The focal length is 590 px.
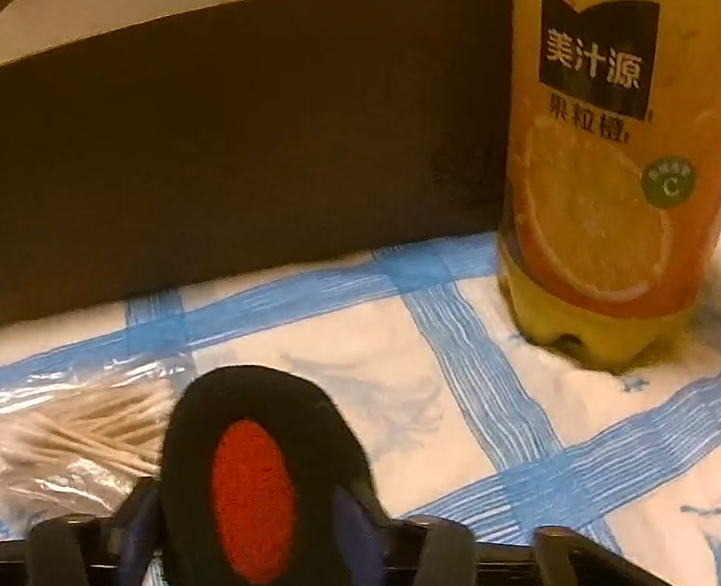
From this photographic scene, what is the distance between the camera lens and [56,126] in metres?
0.19

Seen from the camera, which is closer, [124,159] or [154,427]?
[154,427]

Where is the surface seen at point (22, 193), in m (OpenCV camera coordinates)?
(-0.129, -0.042, 0.206)

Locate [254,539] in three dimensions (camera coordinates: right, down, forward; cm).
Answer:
(-2.3, 5.6, 12.9)

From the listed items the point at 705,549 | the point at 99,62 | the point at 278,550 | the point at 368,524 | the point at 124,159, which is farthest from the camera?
the point at 124,159

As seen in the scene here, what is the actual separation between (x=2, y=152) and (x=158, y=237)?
7.3 centimetres

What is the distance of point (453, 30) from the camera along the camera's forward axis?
203 millimetres

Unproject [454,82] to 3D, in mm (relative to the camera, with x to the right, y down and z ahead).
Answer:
(38, -79, 218)

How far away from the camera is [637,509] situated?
0.553ft

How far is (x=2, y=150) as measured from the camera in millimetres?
192

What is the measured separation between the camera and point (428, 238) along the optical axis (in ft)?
0.89

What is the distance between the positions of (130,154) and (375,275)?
0.11m

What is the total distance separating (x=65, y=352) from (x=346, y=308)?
12.0cm

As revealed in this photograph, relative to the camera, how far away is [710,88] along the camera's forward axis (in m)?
0.14

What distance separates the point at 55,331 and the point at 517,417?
19.5cm

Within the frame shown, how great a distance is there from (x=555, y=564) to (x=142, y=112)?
0.19 meters

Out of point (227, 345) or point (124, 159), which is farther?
point (227, 345)

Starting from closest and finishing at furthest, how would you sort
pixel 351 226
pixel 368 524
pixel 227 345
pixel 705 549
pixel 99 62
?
pixel 368 524 < pixel 705 549 < pixel 99 62 < pixel 227 345 < pixel 351 226

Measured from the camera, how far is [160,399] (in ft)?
0.63

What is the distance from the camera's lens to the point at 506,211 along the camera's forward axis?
22.4 centimetres

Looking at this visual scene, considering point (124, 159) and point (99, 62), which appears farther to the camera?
point (124, 159)

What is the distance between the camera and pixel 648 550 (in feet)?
0.52

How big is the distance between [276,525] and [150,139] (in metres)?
0.15
